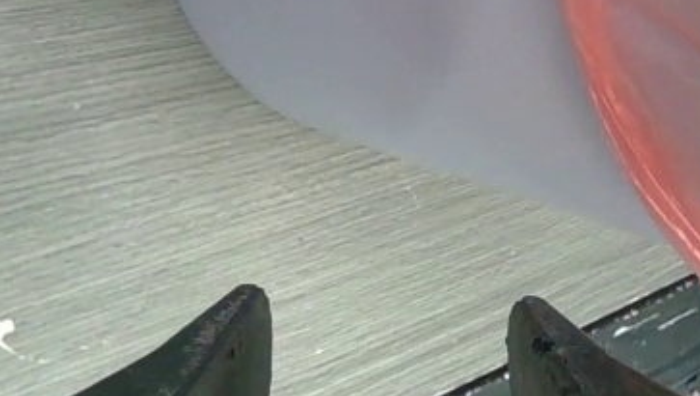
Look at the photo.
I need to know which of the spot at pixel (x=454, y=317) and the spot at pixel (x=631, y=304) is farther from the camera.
The spot at pixel (x=631, y=304).
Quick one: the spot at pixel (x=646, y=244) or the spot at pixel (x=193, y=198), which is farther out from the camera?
The spot at pixel (x=646, y=244).
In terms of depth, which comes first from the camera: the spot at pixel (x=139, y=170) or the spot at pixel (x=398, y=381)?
The spot at pixel (x=139, y=170).
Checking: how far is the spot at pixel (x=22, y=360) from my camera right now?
11.5 inches.
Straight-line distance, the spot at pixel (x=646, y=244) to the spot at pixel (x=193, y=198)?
11.0 inches.
